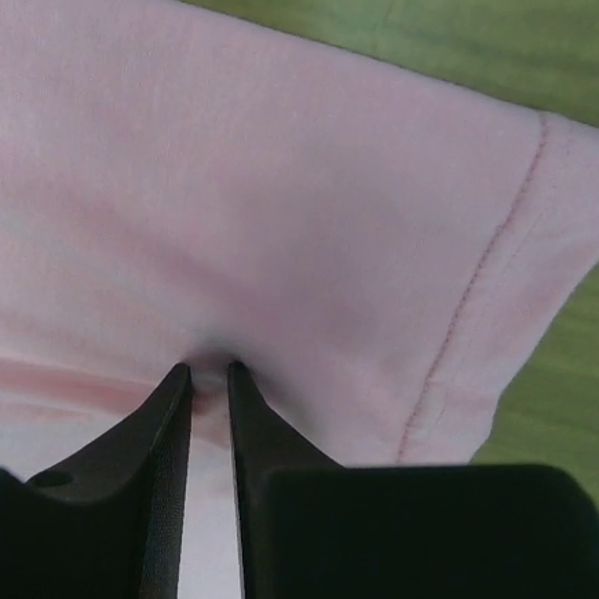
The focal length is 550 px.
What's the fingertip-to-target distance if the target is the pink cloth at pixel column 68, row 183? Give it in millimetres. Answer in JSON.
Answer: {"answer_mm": 62}
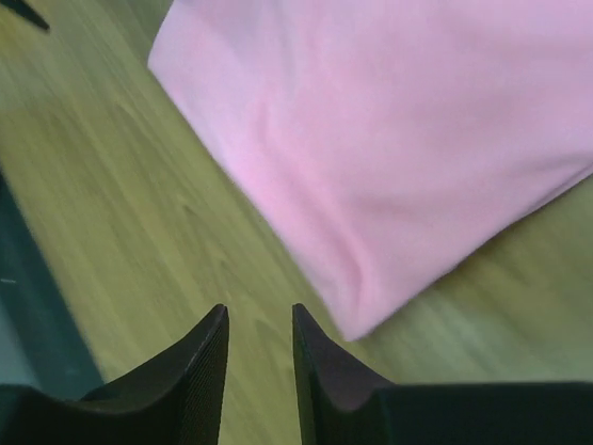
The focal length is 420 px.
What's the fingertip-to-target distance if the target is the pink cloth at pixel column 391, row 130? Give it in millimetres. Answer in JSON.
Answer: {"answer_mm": 104}
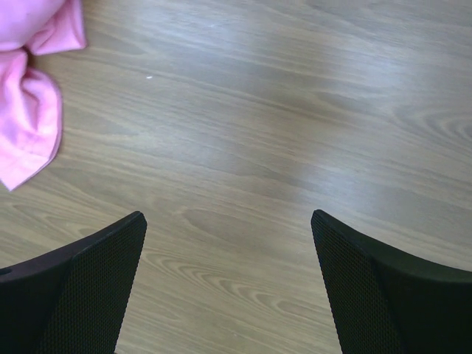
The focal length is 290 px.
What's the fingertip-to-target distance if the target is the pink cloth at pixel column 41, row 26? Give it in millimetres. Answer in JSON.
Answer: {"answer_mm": 220}
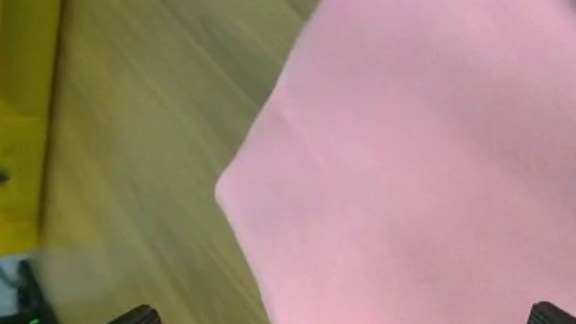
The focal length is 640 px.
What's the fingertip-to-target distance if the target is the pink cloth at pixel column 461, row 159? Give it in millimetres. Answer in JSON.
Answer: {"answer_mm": 110}
